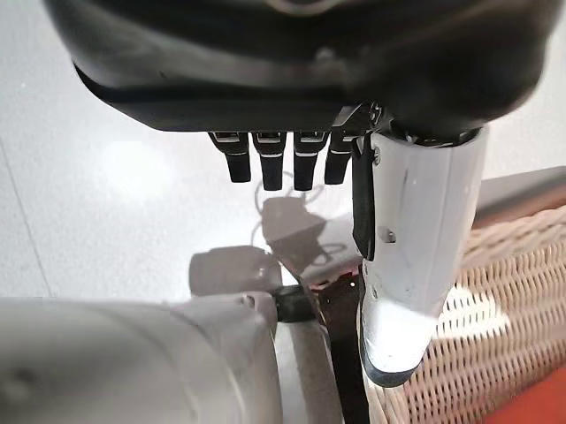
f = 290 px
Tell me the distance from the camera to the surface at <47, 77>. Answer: Its depth is about 519 millimeters.
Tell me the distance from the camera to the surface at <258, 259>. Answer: Its depth is about 522 millimeters.
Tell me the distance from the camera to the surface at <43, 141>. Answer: Its depth is about 510 millimeters.
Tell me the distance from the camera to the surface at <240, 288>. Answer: Its depth is about 513 millimeters.
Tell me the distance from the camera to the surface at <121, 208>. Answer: Its depth is about 508 millimeters.
